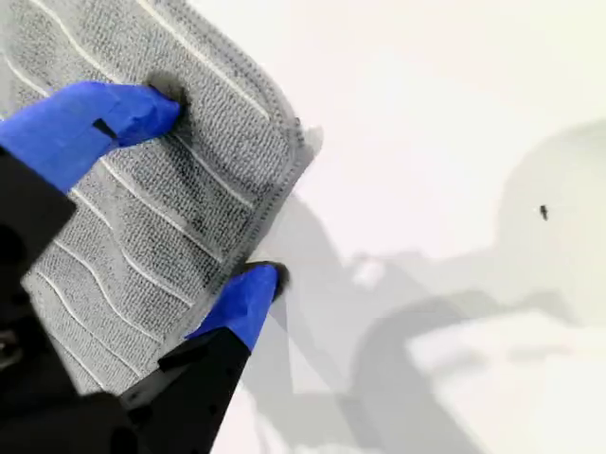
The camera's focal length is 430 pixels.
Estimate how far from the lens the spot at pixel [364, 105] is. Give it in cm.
approx. 10.8 centimeters

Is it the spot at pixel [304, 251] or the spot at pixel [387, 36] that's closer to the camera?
the spot at pixel [387, 36]

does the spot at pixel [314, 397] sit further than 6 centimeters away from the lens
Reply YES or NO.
YES

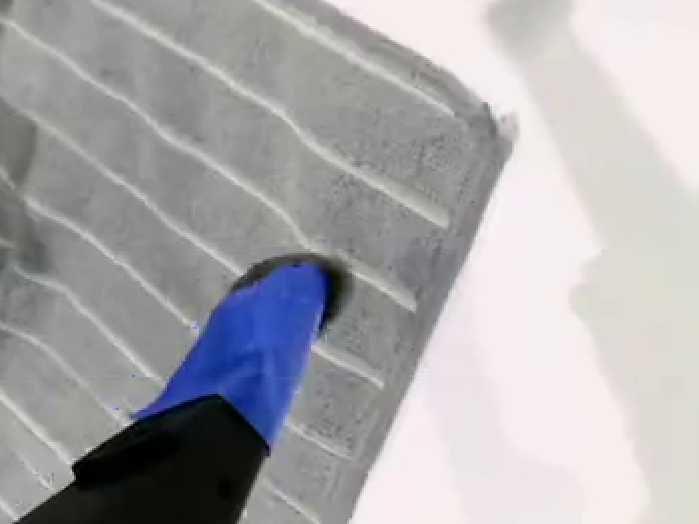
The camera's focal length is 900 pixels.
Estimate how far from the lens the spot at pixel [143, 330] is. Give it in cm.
approx. 28.7 centimeters

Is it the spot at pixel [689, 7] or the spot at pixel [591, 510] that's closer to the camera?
the spot at pixel [689, 7]

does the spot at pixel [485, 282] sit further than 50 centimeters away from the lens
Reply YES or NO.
NO

